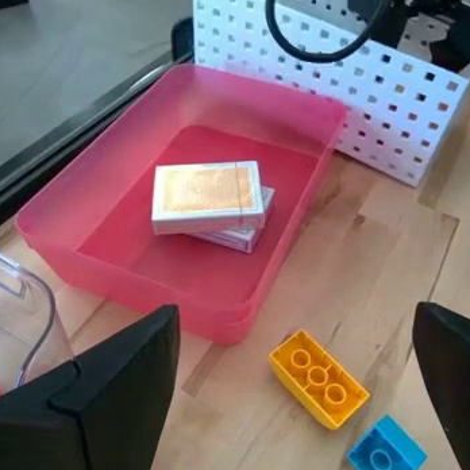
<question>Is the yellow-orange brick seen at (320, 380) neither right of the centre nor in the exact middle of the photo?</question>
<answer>No.</answer>
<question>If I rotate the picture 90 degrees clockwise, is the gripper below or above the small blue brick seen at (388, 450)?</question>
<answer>Above.</answer>
